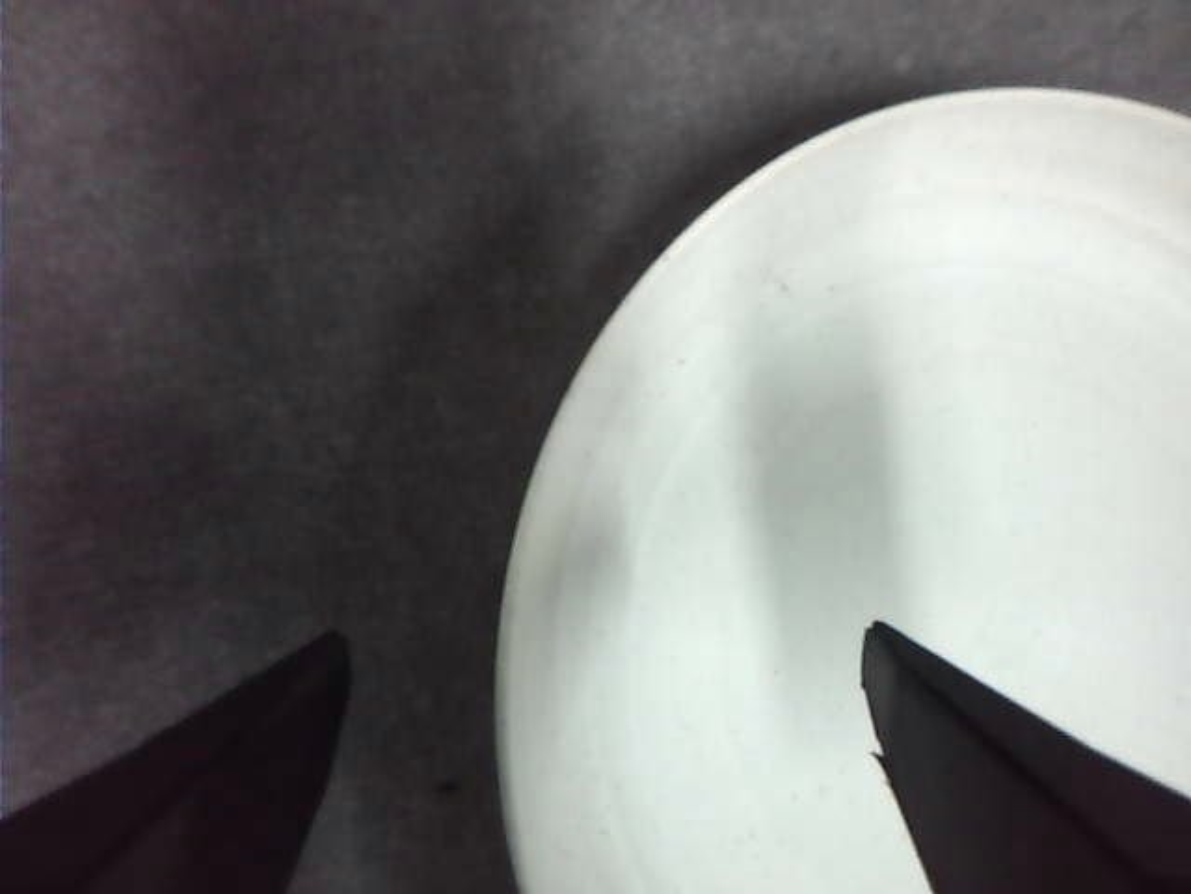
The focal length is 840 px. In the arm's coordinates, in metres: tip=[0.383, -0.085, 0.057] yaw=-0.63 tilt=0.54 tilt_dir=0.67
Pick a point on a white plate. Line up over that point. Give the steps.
White plate: at (890, 395)
Spot straight below the gripper: (599, 643)
Error right in the picture ≈ 0.059 m
Error up in the picture ≈ 0.047 m
Picture right, in the arm's axes = (cos(yaw), sin(yaw)) = (cos(-0.63), sin(-0.63)) = (0.808, -0.589)
Picture up, in the arm's axes = (-sin(yaw), cos(yaw)) = (0.589, 0.808)
Move = error right × picture right + error up × picture up = 0.059 × (0.808, -0.589) + 0.047 × (0.589, 0.808) = (0.075, 0.003) m
Goal = tip + move = (0.383, -0.085) + (0.075, 0.003) = (0.458, -0.082) m
Distance to move = √(0.075² + 0.003²) = 0.075 m
Lined up before the move (within 0.02 m)? 0.075 ≥ 0.02, so no
